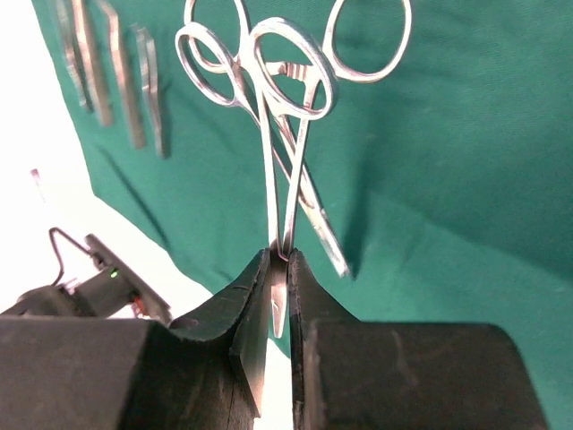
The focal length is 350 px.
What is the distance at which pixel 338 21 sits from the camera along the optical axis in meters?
0.143

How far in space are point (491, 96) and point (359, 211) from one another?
82mm

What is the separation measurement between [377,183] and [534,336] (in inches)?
3.80

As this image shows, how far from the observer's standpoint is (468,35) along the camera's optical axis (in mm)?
117

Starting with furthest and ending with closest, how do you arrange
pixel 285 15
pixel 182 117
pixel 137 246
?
pixel 137 246 → pixel 182 117 → pixel 285 15

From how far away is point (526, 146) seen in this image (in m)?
0.122

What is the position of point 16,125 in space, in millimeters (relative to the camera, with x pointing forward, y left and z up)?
(551, 438, 138)

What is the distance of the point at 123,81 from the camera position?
0.868ft

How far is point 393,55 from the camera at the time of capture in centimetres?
13.6

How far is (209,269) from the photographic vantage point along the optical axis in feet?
1.087

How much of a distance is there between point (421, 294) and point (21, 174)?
0.708 metres

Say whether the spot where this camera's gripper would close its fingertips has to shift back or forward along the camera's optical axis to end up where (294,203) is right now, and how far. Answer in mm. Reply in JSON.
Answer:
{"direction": "back", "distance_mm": 18}

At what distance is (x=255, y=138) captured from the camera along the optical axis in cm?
20.8

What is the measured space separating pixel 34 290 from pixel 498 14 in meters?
0.544

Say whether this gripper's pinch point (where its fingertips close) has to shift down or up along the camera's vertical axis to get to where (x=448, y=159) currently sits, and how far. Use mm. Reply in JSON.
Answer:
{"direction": "up", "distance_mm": 40}

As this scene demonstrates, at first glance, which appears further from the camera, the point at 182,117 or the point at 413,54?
the point at 182,117

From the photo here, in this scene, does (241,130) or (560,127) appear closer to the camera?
(560,127)

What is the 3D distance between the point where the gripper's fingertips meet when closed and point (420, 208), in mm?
67

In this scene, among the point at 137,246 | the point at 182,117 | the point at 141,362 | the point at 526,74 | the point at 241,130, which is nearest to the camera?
the point at 141,362

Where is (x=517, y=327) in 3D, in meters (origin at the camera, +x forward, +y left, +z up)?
(0.157, -0.101, -0.051)

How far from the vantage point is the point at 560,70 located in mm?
107

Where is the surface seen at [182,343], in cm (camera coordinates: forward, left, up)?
(3.9, 1.2, -1.5)

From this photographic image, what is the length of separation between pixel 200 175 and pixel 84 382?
0.246m

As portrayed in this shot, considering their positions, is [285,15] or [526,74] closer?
[526,74]

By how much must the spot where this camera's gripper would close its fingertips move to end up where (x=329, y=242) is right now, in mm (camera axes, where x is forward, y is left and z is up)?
(42, -24, 3)

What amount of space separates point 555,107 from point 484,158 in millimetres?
27

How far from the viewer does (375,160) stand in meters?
0.164
